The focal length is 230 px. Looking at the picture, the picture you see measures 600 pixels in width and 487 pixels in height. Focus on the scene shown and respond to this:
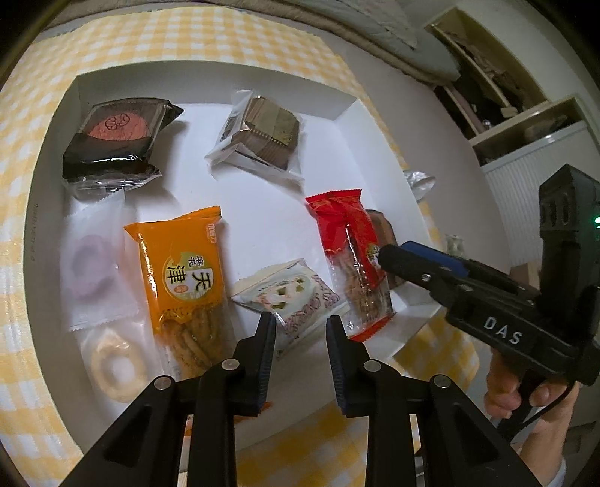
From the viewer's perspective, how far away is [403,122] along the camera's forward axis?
44.7cm

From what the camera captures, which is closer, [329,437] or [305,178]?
[329,437]

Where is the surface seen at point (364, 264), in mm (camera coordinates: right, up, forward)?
(54, -4, 197)

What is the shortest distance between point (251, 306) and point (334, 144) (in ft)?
0.69

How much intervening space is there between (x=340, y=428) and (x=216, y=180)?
0.762 ft

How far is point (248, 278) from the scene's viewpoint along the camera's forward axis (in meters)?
0.16

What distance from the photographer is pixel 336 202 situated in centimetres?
20.1

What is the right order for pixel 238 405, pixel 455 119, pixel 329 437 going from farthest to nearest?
pixel 455 119 → pixel 329 437 → pixel 238 405

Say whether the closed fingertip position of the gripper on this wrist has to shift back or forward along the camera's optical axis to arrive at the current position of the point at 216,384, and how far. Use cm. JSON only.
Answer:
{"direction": "back", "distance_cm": 6.4}

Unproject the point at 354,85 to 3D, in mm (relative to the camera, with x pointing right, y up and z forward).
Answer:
(105, 332, 353)

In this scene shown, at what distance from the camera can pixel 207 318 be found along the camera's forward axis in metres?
0.12

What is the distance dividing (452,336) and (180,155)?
422 millimetres

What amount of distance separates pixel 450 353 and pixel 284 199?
334 millimetres

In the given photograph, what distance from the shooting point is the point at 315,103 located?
9.19 inches

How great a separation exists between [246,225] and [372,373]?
0.14 metres

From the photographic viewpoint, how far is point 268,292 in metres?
0.16

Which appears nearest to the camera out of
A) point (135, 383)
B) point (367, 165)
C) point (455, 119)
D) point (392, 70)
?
point (135, 383)

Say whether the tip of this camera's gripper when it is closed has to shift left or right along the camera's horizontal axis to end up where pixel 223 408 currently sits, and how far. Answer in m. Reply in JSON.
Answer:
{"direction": "left", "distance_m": 0.022}

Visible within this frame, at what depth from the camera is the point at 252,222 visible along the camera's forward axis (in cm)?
17.7

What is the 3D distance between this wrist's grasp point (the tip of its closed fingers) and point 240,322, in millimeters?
44

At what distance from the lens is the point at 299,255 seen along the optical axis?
192 mm

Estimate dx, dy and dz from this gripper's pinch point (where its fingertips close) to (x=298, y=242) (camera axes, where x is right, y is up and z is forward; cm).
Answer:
(-0.1, 4.9, 6.4)

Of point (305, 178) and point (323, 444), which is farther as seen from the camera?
point (305, 178)

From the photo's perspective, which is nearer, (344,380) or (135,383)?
(344,380)

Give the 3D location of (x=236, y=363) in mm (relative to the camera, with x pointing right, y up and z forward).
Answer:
(-23, -37, 78)

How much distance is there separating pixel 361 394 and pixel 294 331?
91 mm

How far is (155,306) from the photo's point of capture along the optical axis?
0.10 meters
